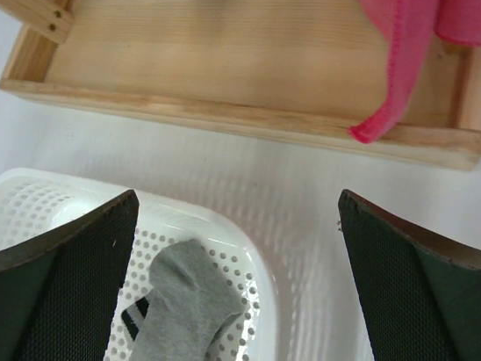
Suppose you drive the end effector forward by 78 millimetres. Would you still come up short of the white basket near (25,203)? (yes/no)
Yes

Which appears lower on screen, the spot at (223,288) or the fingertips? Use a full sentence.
In the picture, the spot at (223,288) appears lower than the fingertips.

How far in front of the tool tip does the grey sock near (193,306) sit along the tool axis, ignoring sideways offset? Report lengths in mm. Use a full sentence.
In the pointing direction, the distance still to close between the jaws and the grey sock near (193,306) is 10 millimetres.

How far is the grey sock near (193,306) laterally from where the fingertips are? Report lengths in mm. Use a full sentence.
To line the gripper up with the grey sock near (193,306), it needs to move 40 millimetres to the left.

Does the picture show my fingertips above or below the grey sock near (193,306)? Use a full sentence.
The fingertips appear above the grey sock near (193,306) in the picture.

